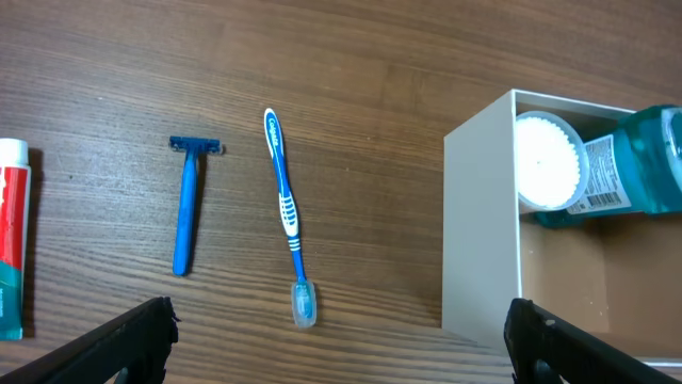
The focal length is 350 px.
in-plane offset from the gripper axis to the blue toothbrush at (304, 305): left: 2.8 cm / down: 12.5 cm
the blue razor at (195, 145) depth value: 28.4 cm
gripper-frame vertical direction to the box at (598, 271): down
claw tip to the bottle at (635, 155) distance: 27.0 cm
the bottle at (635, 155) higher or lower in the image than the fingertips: higher
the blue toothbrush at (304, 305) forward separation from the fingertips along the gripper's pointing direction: 13.3 cm
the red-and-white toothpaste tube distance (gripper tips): 28.8 cm
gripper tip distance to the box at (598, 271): 37.3 cm
